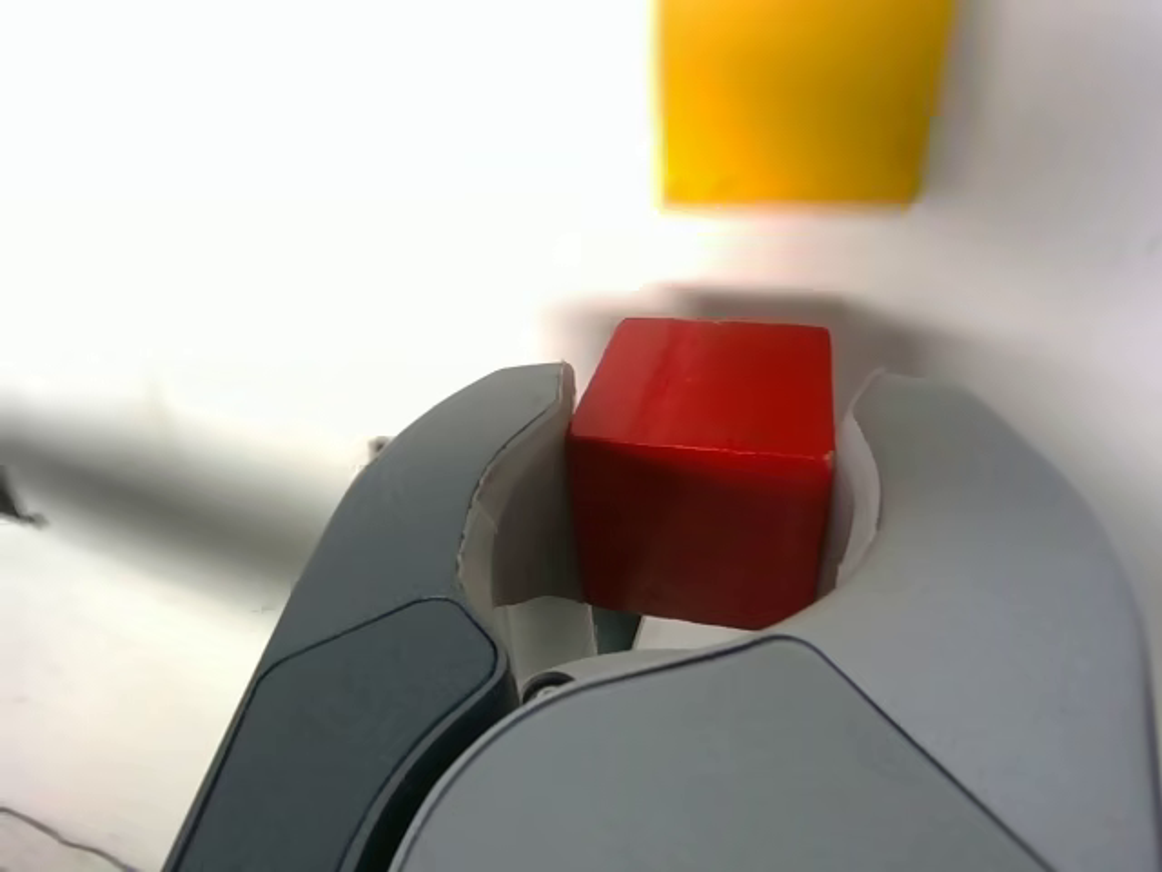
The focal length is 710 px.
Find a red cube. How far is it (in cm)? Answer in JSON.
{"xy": [699, 527], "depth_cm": 10.9}
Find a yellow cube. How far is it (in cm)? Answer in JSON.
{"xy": [799, 102], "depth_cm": 10.2}
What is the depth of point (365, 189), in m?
0.17
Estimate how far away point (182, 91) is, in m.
0.17
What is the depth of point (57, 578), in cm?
33.3
